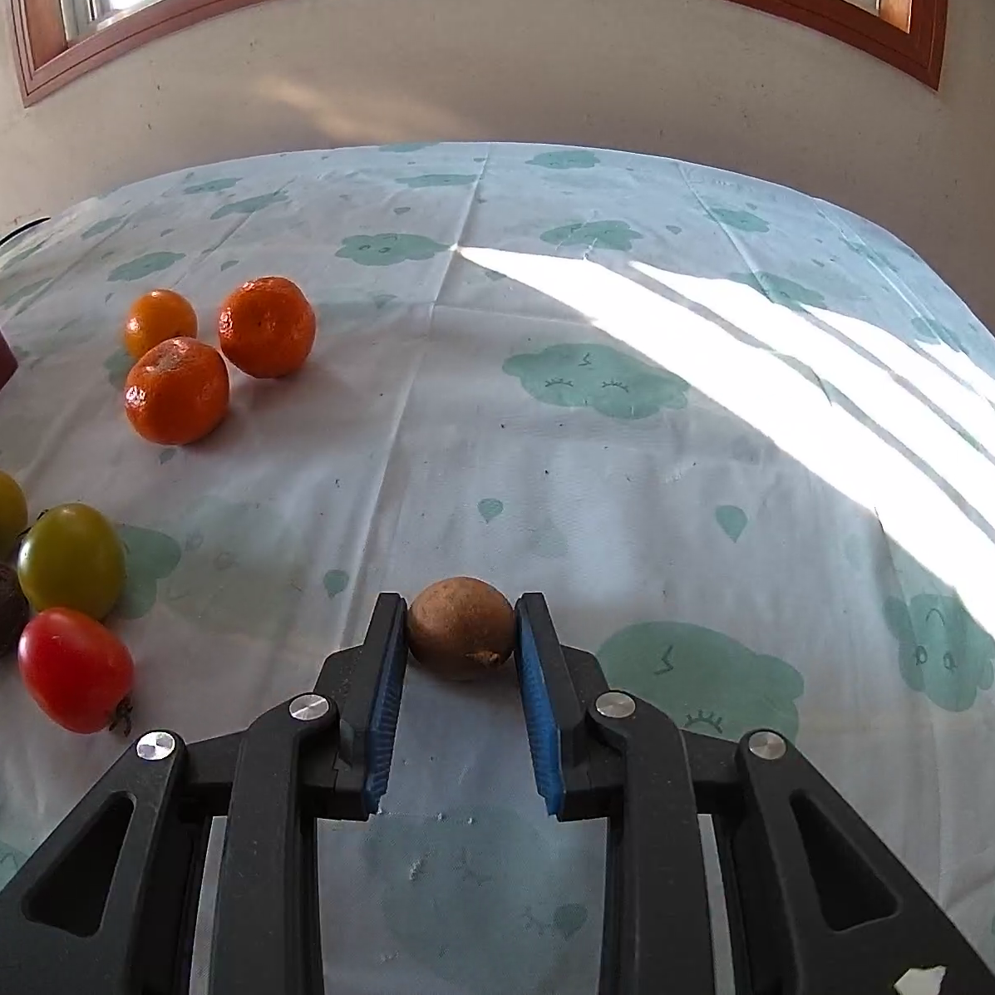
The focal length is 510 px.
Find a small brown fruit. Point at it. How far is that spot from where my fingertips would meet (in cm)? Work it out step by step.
Where the fingertips would meet: pixel (462, 620), depth: about 12.9 cm
Small brown fruit: pixel (459, 638), depth: about 10.4 cm
Ahead = object depth - fingertip depth = 10.4 - 12.9 = -2.5 cm
Right of the fingertips: about -0.1 cm
Down from the fingertips: about -0.3 cm
Distance = sqrt(ahead^2 + right^2 + down^2) = sqrt((-2.5)^2 + (-0.1)^2 + (-0.3)^2) = 2.5 cm
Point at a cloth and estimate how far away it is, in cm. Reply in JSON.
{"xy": [795, 381], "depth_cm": 18.9}
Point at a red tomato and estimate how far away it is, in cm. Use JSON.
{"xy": [76, 669], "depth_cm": 9.2}
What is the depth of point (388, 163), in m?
0.387
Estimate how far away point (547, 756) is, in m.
0.072
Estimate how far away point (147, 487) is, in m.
0.161
